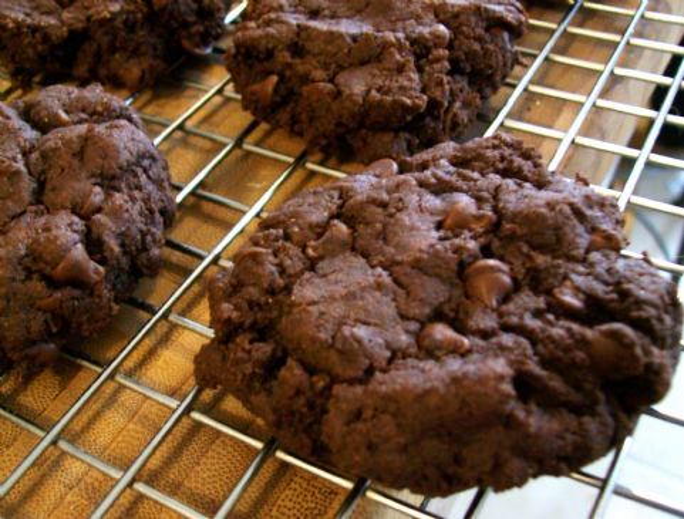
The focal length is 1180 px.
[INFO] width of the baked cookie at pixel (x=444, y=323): 8 cm.
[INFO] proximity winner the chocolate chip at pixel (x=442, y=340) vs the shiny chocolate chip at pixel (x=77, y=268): The chocolate chip.
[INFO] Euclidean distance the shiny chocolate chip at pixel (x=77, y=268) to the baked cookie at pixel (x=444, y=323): 8 cm.
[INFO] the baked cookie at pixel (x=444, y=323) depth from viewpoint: 21 cm.
